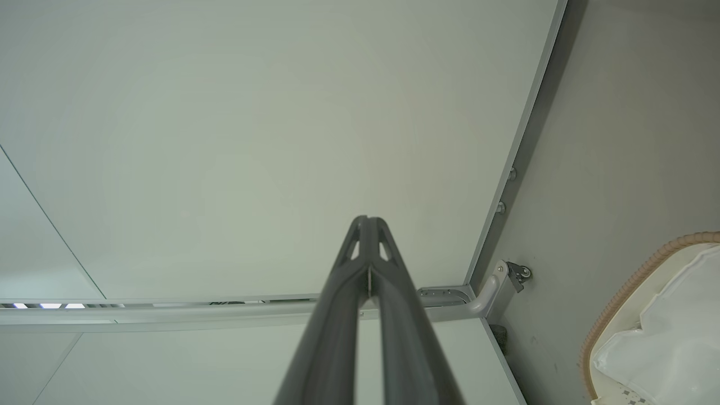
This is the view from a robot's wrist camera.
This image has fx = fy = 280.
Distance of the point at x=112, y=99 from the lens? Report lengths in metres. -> 0.509 metres.
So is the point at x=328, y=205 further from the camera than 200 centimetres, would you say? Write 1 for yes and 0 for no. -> 0
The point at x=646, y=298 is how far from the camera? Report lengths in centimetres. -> 31.3 centimetres.
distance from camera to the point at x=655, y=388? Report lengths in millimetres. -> 327 millimetres.
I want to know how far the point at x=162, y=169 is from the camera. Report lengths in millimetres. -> 595 millimetres.
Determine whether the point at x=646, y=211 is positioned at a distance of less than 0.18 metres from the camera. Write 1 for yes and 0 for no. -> 0
